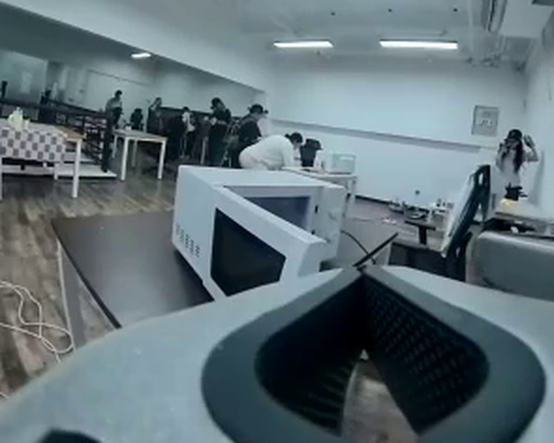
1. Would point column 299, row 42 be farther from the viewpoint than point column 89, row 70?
no
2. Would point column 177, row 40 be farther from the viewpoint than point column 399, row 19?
yes
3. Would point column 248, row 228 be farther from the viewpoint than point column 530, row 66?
no
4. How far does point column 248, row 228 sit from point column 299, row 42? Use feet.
~16.7 ft
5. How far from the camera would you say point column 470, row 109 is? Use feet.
~13.5 ft
